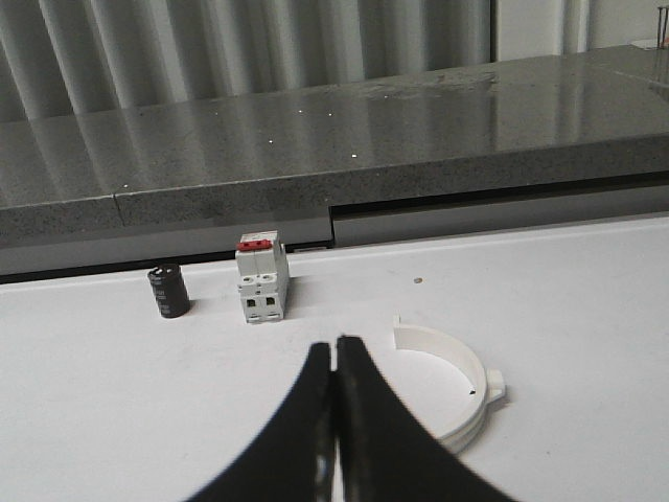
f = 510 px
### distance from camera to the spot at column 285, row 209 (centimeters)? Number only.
56.8

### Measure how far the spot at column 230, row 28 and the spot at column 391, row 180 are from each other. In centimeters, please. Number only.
65.7

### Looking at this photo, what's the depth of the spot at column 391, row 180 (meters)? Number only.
0.550

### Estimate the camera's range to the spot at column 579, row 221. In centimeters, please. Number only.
58.4

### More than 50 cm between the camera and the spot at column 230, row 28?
yes

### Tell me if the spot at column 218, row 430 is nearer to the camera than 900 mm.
yes

